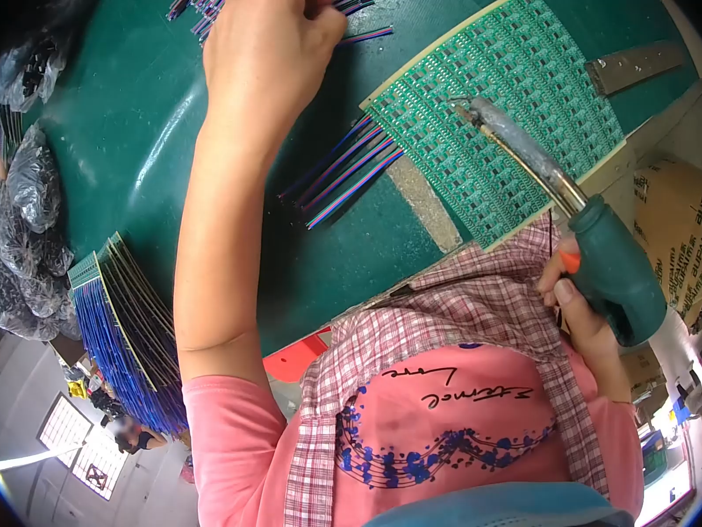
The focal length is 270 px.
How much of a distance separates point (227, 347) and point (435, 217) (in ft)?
0.711

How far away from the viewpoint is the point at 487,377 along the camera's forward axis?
17.1 centimetres

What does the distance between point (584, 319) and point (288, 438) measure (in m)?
0.240

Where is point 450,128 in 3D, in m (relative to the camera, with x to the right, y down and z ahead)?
(0.076, -0.103, 0.177)

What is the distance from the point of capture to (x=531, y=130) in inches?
6.25

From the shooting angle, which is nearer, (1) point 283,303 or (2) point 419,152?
(2) point 419,152

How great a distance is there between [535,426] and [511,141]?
17.8 centimetres

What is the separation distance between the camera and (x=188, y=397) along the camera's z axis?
18.2 centimetres

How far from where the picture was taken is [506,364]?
173mm

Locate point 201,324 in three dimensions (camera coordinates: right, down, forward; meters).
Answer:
(-0.121, 0.049, 0.189)

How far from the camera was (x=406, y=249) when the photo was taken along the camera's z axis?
0.240 meters

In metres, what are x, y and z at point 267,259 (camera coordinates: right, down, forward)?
(-0.086, -0.005, 0.270)

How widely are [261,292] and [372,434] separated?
198 millimetres

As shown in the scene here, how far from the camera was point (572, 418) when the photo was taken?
0.117 m

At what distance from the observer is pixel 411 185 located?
0.209 m

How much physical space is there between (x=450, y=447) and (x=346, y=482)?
7.5 cm

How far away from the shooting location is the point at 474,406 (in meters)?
0.158

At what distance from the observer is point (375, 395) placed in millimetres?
192

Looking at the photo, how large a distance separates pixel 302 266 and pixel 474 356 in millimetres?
182
